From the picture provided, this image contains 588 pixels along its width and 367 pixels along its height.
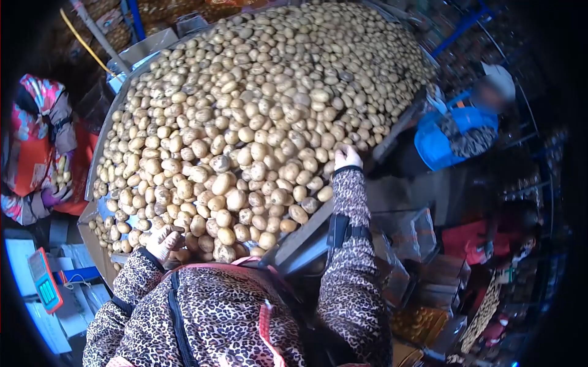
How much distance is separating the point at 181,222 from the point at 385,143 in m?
0.730

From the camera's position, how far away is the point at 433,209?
172.2cm

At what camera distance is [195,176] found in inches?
18.58

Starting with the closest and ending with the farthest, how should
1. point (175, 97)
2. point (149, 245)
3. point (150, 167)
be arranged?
point (149, 245) < point (150, 167) < point (175, 97)

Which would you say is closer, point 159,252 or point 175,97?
point 159,252

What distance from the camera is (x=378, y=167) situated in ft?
4.688

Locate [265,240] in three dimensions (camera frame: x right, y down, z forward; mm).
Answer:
(-67, 152, 513)

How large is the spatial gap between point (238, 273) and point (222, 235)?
116 mm

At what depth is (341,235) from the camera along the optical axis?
0.372m

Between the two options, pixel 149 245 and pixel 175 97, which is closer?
pixel 149 245

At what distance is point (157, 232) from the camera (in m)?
0.333

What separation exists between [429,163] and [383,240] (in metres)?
0.674

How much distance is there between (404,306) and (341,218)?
0.774 m

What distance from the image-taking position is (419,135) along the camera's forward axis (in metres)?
0.907

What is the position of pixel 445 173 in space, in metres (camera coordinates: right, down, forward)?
(1.853, -0.148, 1.666)

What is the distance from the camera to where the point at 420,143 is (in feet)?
2.976

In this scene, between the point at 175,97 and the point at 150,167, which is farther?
the point at 175,97

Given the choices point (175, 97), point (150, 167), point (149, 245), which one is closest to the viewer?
point (149, 245)

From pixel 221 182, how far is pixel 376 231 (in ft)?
1.717

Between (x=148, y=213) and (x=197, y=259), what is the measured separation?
204mm

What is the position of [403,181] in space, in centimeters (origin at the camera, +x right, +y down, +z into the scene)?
(110.3, -4.2, 158.8)

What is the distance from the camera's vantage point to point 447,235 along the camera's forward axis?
1.244m

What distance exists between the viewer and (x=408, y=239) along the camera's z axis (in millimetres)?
834
